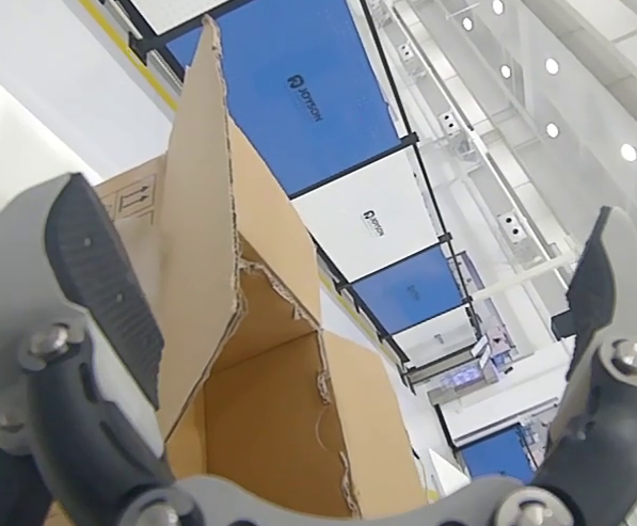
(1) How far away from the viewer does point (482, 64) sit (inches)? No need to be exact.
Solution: around 414 in
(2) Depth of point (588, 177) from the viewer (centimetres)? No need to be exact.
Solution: around 948 cm
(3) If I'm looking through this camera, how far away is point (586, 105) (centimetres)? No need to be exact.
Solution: around 895 cm
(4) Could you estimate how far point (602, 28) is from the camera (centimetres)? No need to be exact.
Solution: around 809 cm
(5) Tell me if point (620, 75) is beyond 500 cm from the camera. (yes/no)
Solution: yes
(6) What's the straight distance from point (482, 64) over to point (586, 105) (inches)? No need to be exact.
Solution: around 100 in
